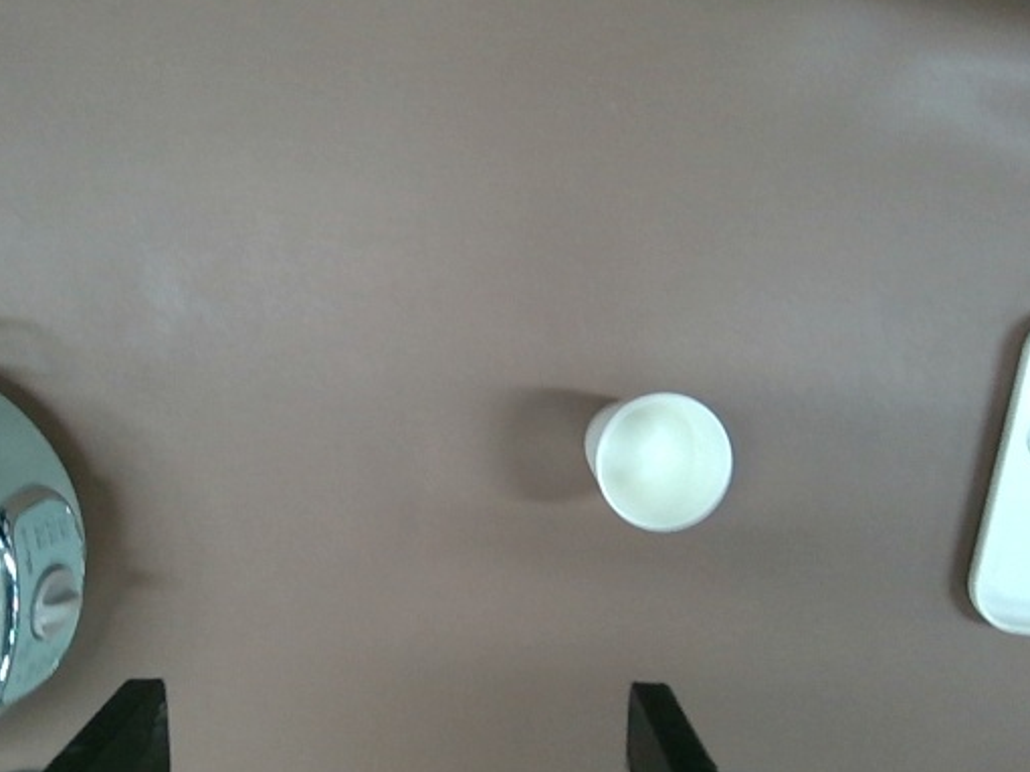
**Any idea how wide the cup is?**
7.7 centimeters

